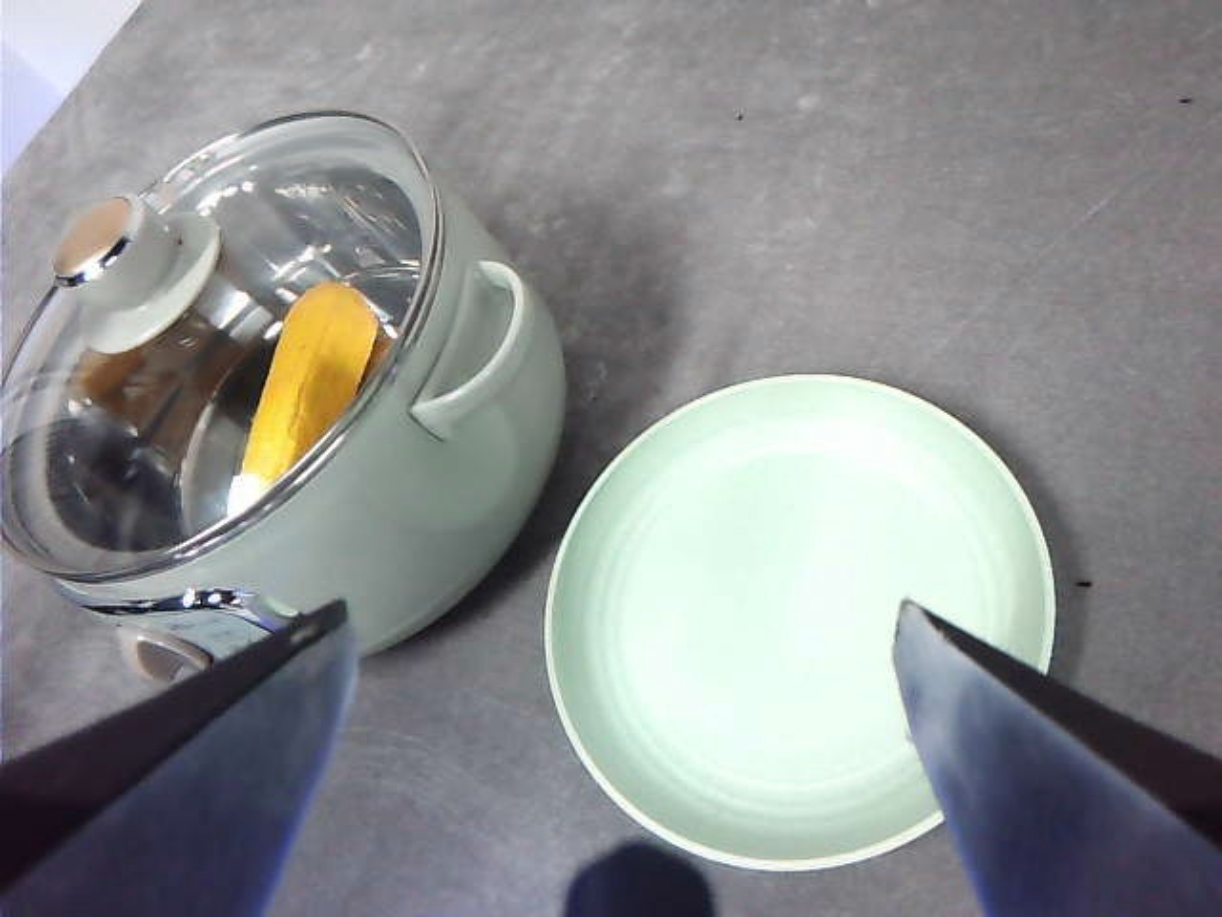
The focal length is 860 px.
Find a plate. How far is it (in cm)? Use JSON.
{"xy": [802, 612], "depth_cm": 35.5}
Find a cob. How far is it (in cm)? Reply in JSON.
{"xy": [312, 383], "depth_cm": 41.8}
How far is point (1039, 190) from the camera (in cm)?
41.0
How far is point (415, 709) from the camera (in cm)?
41.0
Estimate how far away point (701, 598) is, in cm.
37.5
